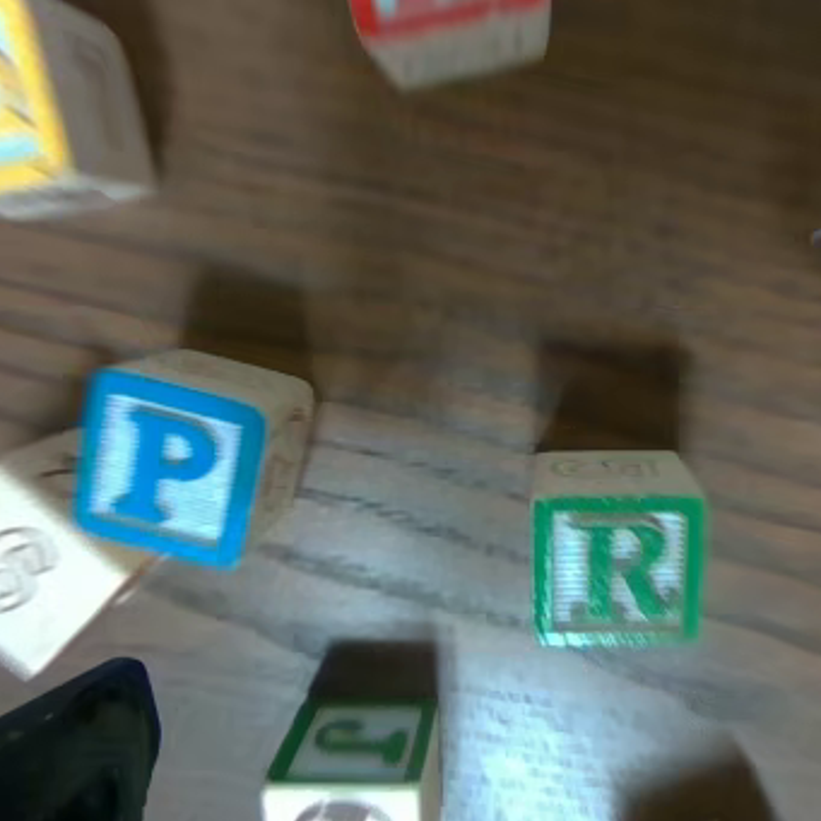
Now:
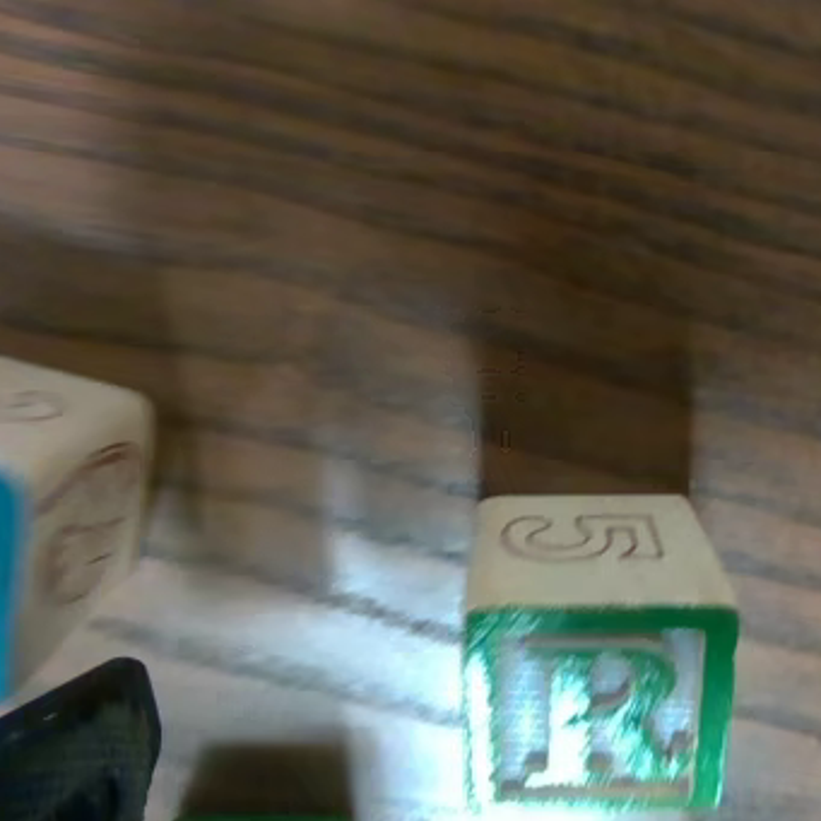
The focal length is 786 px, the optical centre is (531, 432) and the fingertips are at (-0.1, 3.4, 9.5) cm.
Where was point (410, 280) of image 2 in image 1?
[492, 304]
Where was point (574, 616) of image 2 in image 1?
[601, 503]
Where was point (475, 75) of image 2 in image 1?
[536, 175]
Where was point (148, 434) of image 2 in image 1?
[310, 407]
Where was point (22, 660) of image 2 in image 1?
[248, 538]
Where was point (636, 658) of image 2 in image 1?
[642, 533]
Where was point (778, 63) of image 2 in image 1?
[728, 168]
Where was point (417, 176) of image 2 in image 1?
[499, 238]
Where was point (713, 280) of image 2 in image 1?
[691, 303]
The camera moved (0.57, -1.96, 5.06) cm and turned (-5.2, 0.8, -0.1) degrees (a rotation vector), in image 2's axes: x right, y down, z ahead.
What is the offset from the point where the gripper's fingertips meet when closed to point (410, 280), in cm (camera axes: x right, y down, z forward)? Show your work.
In image 1: (492, 304)
Lens distortion: small
Corrected for the turn = (492, 304) rotated by (5.2, -0.8, 0.1) degrees = (480, 229)
Parallax in x = 480 - 410 = 70 px
Pixels from centre = 480 - 531 = -51 px
Depth = (focal length × move right - pixels from centre × move ahead) / parallax = (786 × 0.57 - (-51) × 5.06) / 70 = (448.02 - (-258.06)) / 70 = 706.08 / 70 = 10.1 cm
Right of the camera = (x - centre x) × depth / focal length = (410 - 531) × 10.1 / 786 = -1.6 cm
Down from the camera = (y - centre y) × depth / focal length = (280 - 432) × 10.1 / 786 = -2.0 cm
From the fingertips = (right, down, depth) - fingertips = (-1.6, -2.0, 10.1) - (-0.1, 3.4, 9.5) = (-1.5, -5.4, 0.6) cm
Between the fingers? no
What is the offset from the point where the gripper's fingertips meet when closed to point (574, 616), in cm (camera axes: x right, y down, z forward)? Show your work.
In image 1: (601, 503)
Lens distortion: small
Corrected for the turn = (601, 503) rotated by (5.2, -0.8, 0.1) degrees = (590, 432)
Parallax in y = 432 - 616 = -184 px
Pixels from centre = 432 - 432 = 0 px
Depth = (focal length × move down - pixels from centre × move ahead) / parallax = (786 × (-1.96) - 0 × 5.06) / (-184) = (-1540.56 - 0) / (-184) = -1540.56 / (-184) = 8.4 cm
Right of the camera = (x - centre x) × depth / focal length = (574 - 531) × 8.4 / 786 = 0.5 cm
Down from the camera = (y - centre y) × depth / focal length = (616 - 432) × 8.4 / 786 = 2.0 cm
From the fingertips = (right, down, depth) - fingertips = (0.5, 2.0, 8.4) - (-0.1, 3.4, 9.5) = (0.6, -1.4, -1.1) cm
Between the fingers? maybe
